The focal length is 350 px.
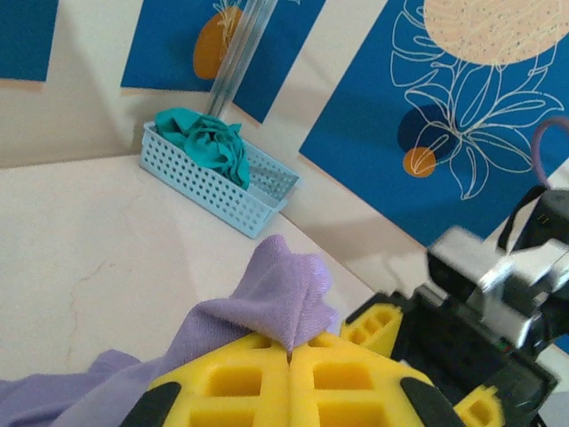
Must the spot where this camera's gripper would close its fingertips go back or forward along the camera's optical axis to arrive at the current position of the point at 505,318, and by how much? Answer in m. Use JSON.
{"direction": "forward", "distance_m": 0.106}

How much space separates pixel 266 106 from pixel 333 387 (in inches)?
31.11

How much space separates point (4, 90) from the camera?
1.500 feet

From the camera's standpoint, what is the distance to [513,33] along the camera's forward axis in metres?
0.575

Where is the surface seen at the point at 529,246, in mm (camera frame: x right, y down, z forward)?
(174, 24, 247)

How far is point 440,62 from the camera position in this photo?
0.632 metres

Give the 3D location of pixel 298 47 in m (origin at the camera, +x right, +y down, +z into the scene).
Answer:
(0.028, -0.353, 0.744)

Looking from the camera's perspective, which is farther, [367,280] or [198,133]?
[367,280]

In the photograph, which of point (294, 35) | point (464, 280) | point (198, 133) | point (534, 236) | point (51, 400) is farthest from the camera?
point (294, 35)

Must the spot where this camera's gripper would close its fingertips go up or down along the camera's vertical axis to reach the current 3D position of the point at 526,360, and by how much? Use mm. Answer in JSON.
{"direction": "down", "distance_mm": 52}

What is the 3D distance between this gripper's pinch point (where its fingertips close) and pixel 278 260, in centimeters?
2.2

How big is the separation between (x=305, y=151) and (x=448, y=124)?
0.297 metres

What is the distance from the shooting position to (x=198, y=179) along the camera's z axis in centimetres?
63.8

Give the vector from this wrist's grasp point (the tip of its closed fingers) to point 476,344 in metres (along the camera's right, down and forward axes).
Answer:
(0.118, 0.047, 0.123)

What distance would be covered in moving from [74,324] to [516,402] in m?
0.406

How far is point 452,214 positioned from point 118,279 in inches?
23.58

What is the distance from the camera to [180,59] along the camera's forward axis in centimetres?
67.7

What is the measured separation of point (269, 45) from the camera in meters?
0.769

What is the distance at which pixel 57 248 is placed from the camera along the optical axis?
443 mm

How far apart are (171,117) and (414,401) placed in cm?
66.3

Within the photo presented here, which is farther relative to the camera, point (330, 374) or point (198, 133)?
point (198, 133)

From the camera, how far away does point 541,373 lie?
0.648ft

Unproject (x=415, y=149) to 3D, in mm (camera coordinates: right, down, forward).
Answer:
(257, -124, 687)

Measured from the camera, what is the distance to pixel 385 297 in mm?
252

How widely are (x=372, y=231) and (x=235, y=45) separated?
1.674 ft

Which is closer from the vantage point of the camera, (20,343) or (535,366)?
(535,366)

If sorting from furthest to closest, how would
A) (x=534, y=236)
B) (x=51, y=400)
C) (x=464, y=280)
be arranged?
(x=51, y=400)
(x=534, y=236)
(x=464, y=280)
